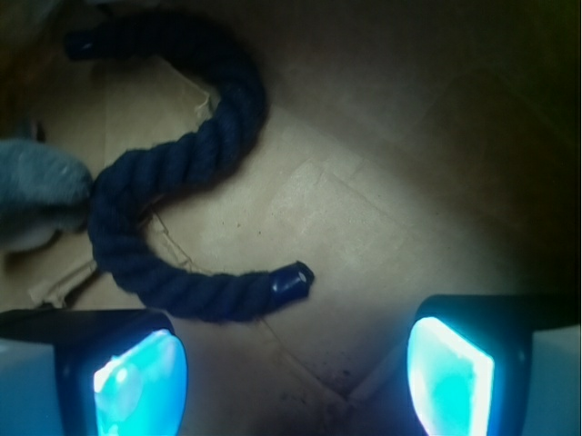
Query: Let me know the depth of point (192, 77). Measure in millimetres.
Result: 118
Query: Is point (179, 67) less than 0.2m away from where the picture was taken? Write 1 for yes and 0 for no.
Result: 1
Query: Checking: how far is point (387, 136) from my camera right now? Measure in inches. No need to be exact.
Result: 4
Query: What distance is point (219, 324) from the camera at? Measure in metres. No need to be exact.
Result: 0.11
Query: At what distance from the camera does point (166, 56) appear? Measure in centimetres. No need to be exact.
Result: 12
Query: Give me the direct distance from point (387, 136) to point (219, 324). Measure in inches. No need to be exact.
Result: 4
